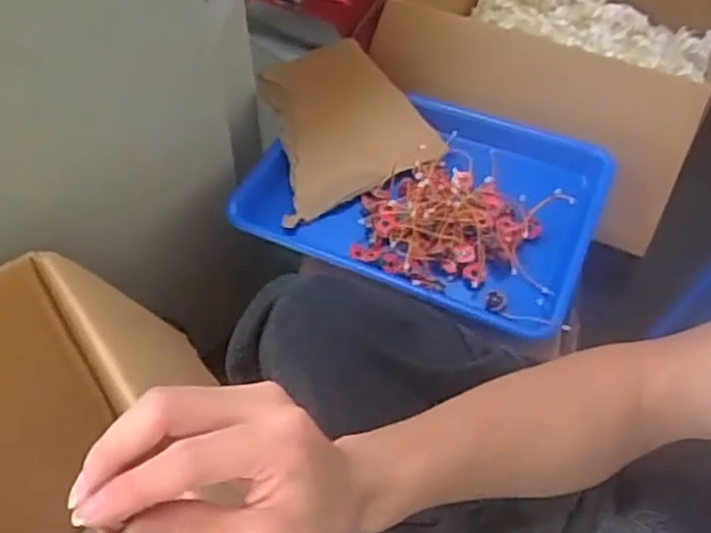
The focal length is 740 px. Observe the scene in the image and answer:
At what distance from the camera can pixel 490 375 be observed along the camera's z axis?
18.61 inches

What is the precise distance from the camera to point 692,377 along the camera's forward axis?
0.446 m

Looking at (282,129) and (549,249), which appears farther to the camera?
(282,129)

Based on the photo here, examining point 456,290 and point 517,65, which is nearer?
point 456,290

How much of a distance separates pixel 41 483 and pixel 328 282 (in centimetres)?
48.5

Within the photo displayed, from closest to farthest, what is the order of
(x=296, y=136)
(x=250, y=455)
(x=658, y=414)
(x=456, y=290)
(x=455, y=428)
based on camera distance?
(x=250, y=455) → (x=455, y=428) → (x=658, y=414) → (x=456, y=290) → (x=296, y=136)

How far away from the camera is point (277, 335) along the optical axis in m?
0.487

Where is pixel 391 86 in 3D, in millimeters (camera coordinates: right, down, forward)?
(41, -203, 832)

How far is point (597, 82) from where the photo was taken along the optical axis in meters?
0.792

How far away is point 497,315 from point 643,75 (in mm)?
351

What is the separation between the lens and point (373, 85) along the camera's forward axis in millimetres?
830

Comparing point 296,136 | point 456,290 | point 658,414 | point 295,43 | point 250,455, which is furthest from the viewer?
point 295,43

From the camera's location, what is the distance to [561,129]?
79.7 cm

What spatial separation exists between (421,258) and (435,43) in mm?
275

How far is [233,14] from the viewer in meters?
0.699

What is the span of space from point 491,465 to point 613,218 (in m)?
0.503

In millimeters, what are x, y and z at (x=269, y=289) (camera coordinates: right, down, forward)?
(-67, 18, 567)

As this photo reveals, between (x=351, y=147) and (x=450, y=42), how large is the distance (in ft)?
0.567

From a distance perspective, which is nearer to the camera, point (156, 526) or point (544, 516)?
point (156, 526)

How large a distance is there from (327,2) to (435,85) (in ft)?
2.165

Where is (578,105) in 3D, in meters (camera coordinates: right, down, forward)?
(0.240, -0.174, 0.794)

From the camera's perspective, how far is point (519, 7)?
4.235ft

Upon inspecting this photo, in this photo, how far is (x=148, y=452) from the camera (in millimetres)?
296
